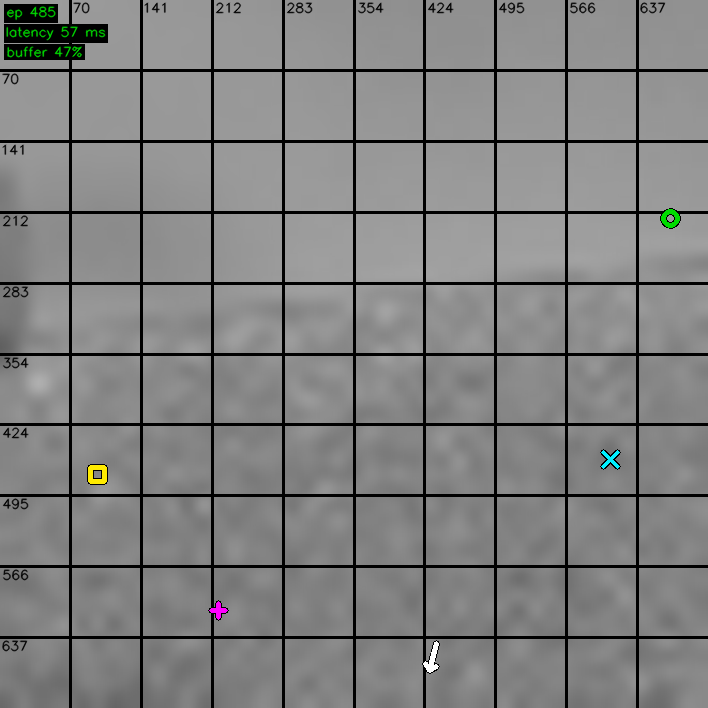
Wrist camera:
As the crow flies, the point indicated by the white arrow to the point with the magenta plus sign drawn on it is 0.054 metres.
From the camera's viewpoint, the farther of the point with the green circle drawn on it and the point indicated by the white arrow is the point with the green circle drawn on it.
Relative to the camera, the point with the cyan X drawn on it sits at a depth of 0.394 metres.
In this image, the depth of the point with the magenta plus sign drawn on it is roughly 0.378 metres.
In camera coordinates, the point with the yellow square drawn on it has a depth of 0.413 metres.
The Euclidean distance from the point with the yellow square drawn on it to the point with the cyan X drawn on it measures 0.131 metres.
